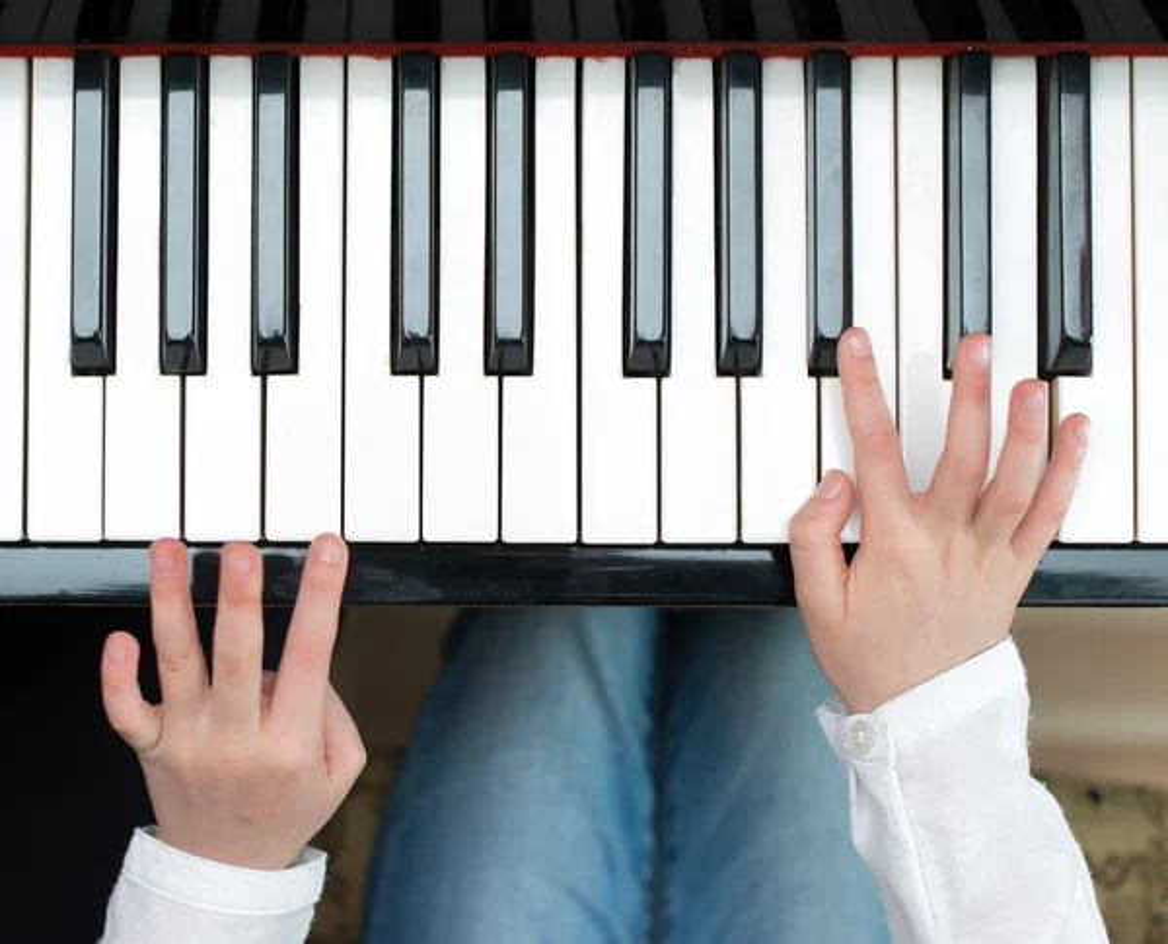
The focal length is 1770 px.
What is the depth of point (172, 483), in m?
0.52
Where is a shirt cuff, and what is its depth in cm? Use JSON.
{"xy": [921, 707], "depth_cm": 53.0}
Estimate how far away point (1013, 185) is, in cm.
52.3
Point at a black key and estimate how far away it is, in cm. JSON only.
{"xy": [94, 211], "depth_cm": 51.9}
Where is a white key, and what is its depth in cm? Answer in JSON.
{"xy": [693, 335], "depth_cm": 52.1}
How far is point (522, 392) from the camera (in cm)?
52.0
